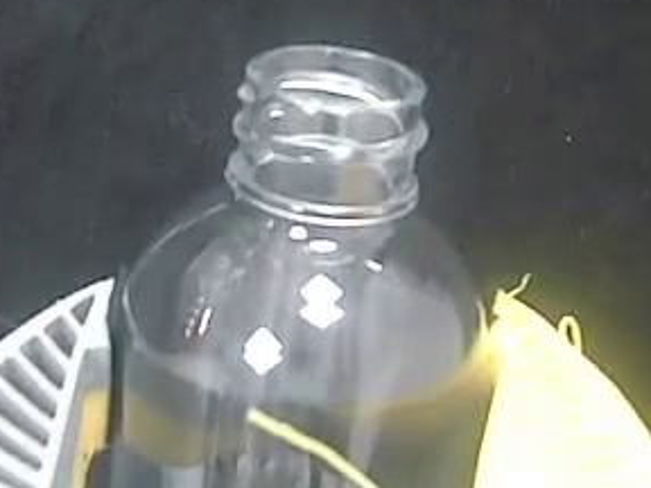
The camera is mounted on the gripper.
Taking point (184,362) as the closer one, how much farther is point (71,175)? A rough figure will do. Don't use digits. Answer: Seven centimetres
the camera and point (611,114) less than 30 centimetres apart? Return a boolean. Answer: True
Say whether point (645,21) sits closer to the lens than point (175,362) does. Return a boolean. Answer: False
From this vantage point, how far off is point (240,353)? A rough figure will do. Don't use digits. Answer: Eleven centimetres
